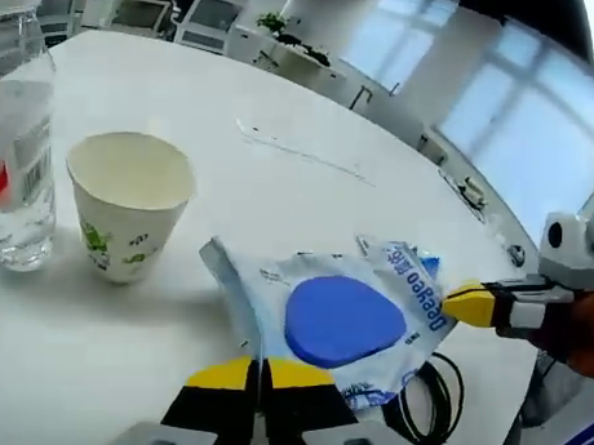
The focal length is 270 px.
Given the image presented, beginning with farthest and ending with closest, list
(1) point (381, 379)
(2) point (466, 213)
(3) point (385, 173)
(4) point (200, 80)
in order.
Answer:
(2) point (466, 213)
(3) point (385, 173)
(4) point (200, 80)
(1) point (381, 379)

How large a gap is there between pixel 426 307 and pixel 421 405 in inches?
4.44

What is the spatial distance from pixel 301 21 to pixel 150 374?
19.889 feet

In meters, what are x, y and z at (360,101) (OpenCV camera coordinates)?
(0.796, -1.444, 2.984)

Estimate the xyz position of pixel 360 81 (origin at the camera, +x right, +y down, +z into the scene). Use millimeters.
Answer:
(931, -1933, 3349)

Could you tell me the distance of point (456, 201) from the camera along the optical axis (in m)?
1.065

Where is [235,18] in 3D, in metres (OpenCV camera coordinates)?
(-0.431, -1.698, 1.751)

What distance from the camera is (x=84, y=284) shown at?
0.439 feet

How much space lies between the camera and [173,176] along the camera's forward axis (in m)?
0.141

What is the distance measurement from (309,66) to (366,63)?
0.946 metres

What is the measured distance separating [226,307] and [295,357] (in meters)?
0.069

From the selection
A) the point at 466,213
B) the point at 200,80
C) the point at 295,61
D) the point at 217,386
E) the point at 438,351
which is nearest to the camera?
the point at 217,386

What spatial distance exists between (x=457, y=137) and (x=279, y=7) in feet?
14.201

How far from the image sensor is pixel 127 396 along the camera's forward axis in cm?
10.6

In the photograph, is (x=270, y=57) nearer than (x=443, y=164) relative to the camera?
No

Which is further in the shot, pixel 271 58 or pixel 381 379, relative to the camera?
pixel 271 58

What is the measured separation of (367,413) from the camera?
17.7 centimetres

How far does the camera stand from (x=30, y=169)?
0.267 feet

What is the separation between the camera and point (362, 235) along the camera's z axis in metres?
0.363

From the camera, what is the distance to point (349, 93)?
3.336 m

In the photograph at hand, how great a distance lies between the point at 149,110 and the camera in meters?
0.317

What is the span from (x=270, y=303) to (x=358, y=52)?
427.6 cm

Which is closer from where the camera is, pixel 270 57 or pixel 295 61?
pixel 295 61
